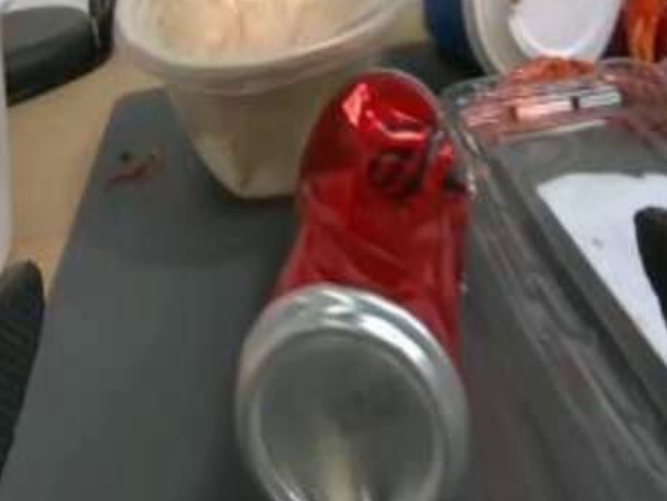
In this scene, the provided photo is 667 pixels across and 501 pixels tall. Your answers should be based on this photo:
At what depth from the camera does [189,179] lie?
35.7cm

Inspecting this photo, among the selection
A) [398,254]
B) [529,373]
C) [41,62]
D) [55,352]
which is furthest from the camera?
[41,62]

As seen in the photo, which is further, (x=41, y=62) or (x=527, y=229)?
(x=41, y=62)

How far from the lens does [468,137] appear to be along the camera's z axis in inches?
12.16

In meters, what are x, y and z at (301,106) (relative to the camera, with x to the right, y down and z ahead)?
(-0.013, -0.042, 0.280)

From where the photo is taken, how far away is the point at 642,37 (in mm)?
371

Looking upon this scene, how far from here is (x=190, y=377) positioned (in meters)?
0.24

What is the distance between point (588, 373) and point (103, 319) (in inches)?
6.71

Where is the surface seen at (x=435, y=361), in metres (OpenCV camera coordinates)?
(0.021, 0.018, 0.160)

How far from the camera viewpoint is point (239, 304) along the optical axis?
0.879 ft

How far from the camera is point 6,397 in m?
0.10

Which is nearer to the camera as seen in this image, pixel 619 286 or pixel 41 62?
pixel 619 286

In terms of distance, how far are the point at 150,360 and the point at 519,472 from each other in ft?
0.41

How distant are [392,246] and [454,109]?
0.14 metres

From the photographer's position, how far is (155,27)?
0.34 m

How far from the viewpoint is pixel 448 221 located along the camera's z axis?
0.22 meters

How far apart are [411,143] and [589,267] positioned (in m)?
0.07

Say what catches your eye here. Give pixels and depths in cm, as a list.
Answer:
- crushed can [365, 310]: 15.8 cm
